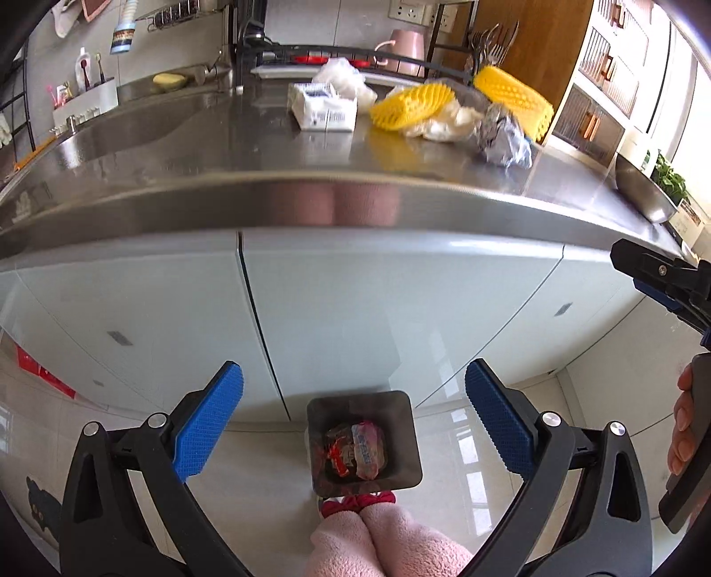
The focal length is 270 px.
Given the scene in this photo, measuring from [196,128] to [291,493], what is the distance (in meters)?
0.85

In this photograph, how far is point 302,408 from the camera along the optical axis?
57.3cm

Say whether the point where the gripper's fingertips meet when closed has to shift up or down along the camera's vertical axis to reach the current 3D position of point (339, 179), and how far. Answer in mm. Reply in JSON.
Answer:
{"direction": "up", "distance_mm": 96}

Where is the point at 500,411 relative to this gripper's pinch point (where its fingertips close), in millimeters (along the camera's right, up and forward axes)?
(45, -4, -61)

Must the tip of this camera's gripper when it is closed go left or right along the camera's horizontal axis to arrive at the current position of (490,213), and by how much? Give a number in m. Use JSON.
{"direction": "right", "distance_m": 0.101}

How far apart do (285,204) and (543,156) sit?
42.3 cm

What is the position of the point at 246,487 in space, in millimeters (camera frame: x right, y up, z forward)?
(-318, -587, 591)

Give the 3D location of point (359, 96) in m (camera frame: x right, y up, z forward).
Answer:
(0.004, 0.201, 0.240)

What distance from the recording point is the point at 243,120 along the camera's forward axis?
214 millimetres

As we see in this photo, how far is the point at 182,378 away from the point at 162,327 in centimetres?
17.6

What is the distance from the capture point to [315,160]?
0.16 metres

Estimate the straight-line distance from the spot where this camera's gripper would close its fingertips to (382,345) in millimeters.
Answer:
246

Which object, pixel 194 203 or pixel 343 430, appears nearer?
pixel 194 203

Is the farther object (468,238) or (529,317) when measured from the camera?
(529,317)

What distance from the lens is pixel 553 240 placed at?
8.41 inches

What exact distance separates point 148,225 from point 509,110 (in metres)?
0.32

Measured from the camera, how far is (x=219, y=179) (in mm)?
138

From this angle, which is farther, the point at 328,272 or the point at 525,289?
the point at 525,289

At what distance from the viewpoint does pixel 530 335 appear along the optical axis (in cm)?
46.6

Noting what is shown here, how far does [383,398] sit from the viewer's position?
514 mm

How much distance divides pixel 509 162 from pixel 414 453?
18.56 inches

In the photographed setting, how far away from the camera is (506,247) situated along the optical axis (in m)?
0.24

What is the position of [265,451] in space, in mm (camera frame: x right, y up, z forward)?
(-272, -495, 677)

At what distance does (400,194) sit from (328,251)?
0.08 metres

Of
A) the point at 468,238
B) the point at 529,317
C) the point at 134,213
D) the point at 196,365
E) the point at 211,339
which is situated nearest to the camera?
the point at 134,213

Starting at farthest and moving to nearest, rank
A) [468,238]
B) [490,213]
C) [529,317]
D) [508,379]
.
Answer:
[508,379] > [529,317] > [468,238] > [490,213]

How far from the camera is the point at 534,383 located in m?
0.94
